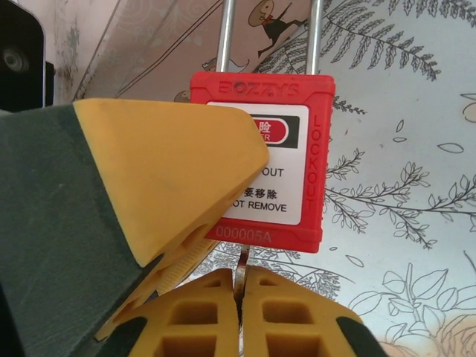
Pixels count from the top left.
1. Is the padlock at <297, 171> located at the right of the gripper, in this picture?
Yep.
